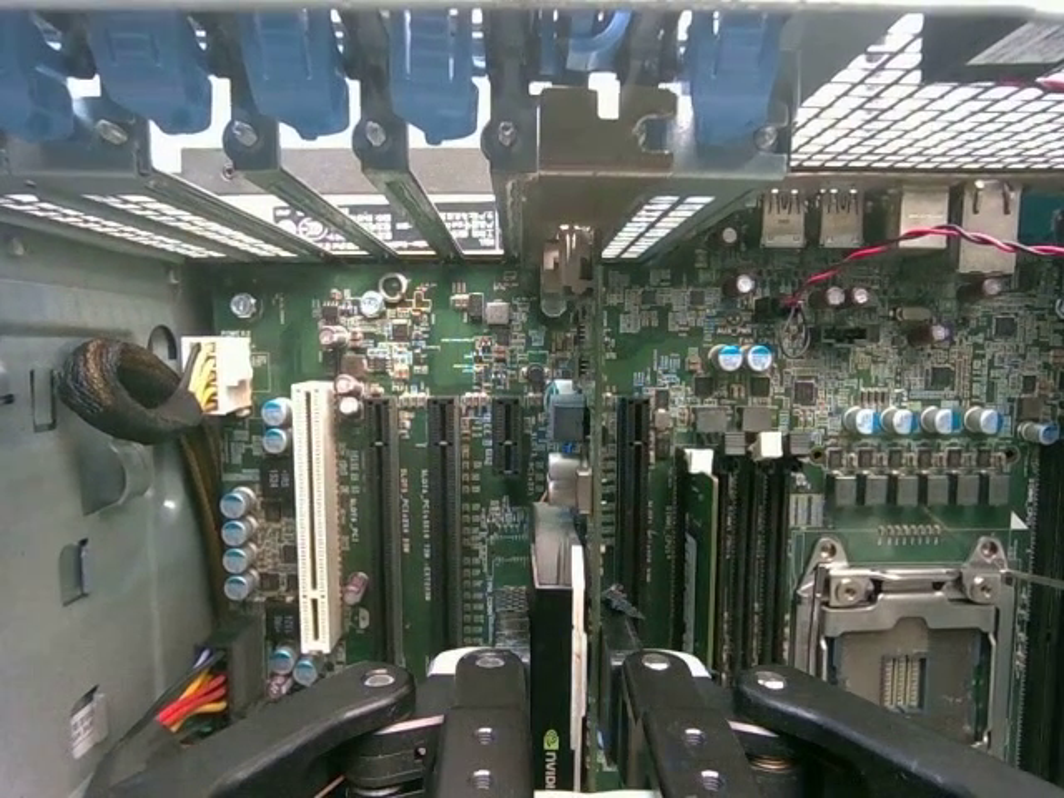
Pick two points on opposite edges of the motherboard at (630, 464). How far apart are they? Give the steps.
Physical span ≈ 27.2 cm
Edge pixels: (225, 446), (1037, 484)
Apparent span = √((1037 − 225)² + (484 − 446)²) = 813 px
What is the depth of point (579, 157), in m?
0.101
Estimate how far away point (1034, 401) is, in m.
0.217
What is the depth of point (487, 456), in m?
0.216
